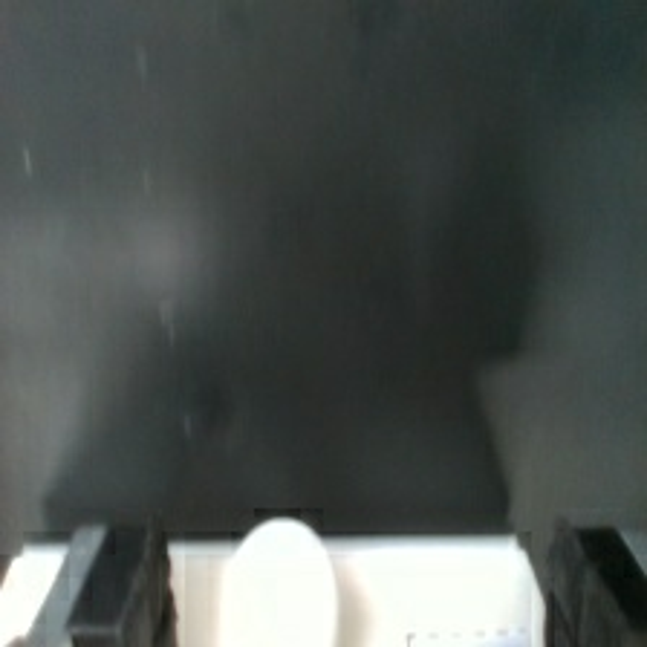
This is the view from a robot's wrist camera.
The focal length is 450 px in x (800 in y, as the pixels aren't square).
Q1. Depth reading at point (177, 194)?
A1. 3 in

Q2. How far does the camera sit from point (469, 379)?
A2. 4 in

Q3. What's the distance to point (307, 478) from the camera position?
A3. 4 in

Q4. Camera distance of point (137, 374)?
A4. 4 in

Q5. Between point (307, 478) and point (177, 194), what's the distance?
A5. 2 in

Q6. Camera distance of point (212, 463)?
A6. 4 in

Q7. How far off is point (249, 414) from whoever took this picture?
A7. 4 in

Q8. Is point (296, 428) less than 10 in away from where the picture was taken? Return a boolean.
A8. true

